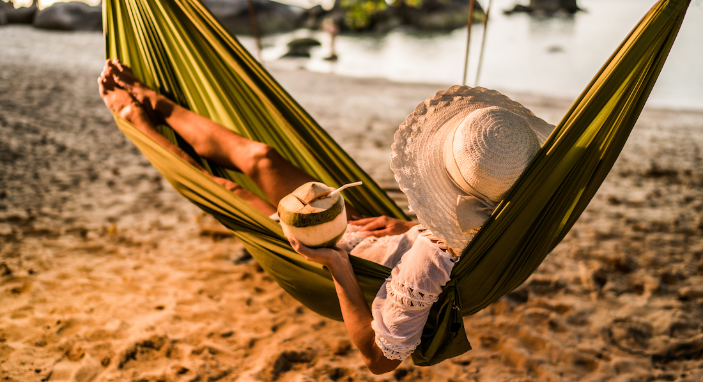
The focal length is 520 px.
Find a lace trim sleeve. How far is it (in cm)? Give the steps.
Position in the image: (409, 295)
Endpoints: (386, 287), (434, 303)
Apparent span = √((434 − 386)² + (303 − 287)²) = 51 px
Physical span ≈ 10.8 cm
Depth = focal length × physical span / apparent span = 520 × 10.8 / 51 = 110.1 cm
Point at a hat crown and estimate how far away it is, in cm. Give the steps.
Position in the image: (493, 149)
Endpoints: (483, 195), (503, 108)
Apparent span = √((503 − 483)² + (195 − 108)²) = 89 px
Physical span ≈ 18.5 cm
Depth = focal length × physical span / apparent span = 520 × 18.5 / 89 = 108.1 cm
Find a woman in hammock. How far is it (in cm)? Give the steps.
Position in the image: (424, 168)
Endpoints: (105, 101), (484, 221)
Apparent span = √((484 − 105)² + (221 − 101)²) = 398 px
Physical span ≈ 89.3 cm
Depth = focal length × physical span / apparent span = 520 × 89.3 / 398 = 116.7 cm
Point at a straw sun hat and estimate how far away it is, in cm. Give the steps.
Position in the image: (463, 157)
Endpoints: (419, 219), (507, 98)
Apparent span = √((507 − 419)² + (219 − 98)²) = 150 px
Physical span ≈ 32.7 cm
Depth = focal length × physical span / apparent span = 520 × 32.7 / 150 = 113.4 cm
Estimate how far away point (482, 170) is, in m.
1.066
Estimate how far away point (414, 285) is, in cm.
111.2
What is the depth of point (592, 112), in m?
1.169
